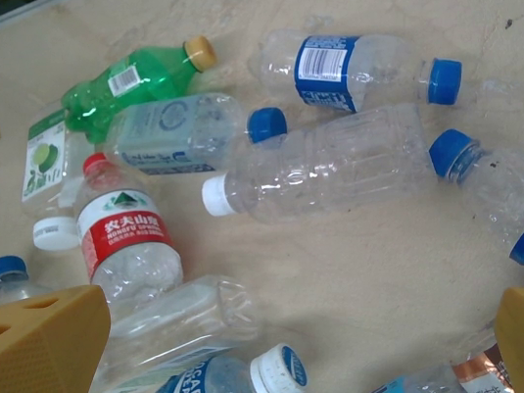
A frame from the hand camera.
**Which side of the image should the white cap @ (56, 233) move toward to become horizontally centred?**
right

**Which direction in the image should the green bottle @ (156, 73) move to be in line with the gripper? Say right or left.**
right

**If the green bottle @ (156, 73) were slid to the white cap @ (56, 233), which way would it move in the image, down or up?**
down

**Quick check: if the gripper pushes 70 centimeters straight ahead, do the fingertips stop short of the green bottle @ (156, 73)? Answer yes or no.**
no

